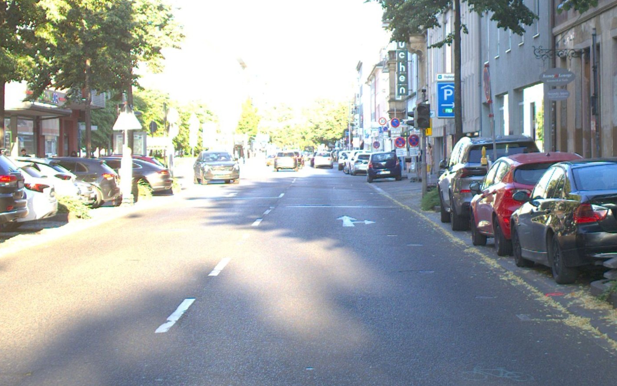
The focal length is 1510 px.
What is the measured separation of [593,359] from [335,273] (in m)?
8.01

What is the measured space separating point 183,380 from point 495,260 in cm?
1186

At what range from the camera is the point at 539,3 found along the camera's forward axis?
46.8 meters

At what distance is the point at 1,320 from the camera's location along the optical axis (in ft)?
46.7

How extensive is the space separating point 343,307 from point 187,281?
131 inches

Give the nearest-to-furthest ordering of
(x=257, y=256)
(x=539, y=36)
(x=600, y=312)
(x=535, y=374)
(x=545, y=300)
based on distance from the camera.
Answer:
(x=535, y=374) < (x=600, y=312) < (x=545, y=300) < (x=257, y=256) < (x=539, y=36)

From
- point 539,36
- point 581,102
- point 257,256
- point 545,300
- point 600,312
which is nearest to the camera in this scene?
point 600,312

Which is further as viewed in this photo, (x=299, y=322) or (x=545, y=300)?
(x=545, y=300)

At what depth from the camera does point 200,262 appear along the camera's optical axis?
2085cm

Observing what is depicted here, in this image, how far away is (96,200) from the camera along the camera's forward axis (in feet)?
117

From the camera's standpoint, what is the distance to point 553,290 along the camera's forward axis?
16.8m

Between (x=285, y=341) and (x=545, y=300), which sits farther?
(x=545, y=300)

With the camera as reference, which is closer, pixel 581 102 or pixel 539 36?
pixel 581 102

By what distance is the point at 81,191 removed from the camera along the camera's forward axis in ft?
121

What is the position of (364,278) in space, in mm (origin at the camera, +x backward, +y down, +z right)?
(-18517, 1037, 684)

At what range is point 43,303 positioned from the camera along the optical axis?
51.7ft

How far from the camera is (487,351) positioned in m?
11.9

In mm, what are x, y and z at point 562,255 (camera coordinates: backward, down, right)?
(-17665, 727, 2975)

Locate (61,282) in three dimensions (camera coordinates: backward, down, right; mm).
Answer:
(-18243, 1061, -2966)

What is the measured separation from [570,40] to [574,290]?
1038 inches

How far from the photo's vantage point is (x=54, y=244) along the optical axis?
26.3 m

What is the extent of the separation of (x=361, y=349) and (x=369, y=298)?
4.31m

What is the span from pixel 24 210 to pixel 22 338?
15023 millimetres
